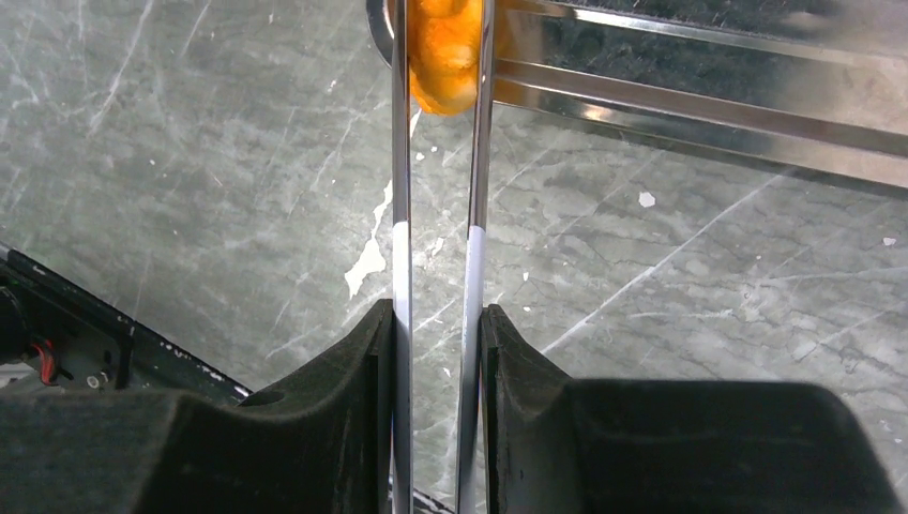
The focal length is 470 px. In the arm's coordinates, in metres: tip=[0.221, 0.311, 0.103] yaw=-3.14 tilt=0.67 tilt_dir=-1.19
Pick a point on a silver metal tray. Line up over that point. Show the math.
Silver metal tray: pixel (767, 79)
Where the gripper would land: (504, 246)
Gap right in the image: about 0.108 m
Gap up in the image: about 0.078 m
Image right, in the arm's axes = (cos(yaw), sin(yaw)) = (cos(-3.14), sin(-3.14)) = (-1.000, -0.002)
Image up, in the arm's axes = (-sin(yaw), cos(yaw)) = (0.002, -1.000)
Move = gap right * image right + gap up * image up = 0.108 * (-1.000, -0.002) + 0.078 * (0.002, -1.000) = (-0.108, -0.078) m
Target = tip + move = (0.221, 0.311) + (-0.108, -0.078) = (0.113, 0.233) m
Distance to move = sqrt((-0.108)^2 + (-0.078)^2) = 0.133 m
Lined up before the move (within 0.02 m)? 0.133 >= 0.02, so no
